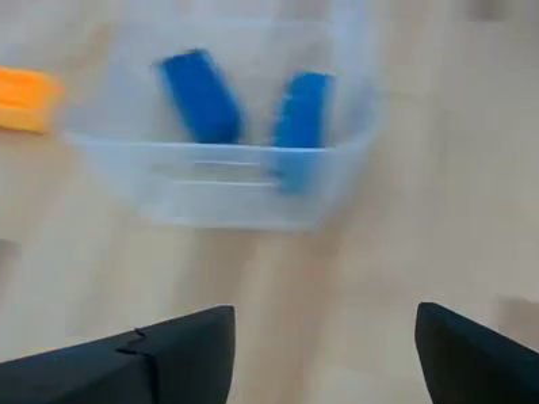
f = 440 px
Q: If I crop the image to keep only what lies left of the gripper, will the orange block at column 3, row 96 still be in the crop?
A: yes
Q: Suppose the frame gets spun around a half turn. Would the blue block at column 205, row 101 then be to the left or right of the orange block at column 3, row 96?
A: left
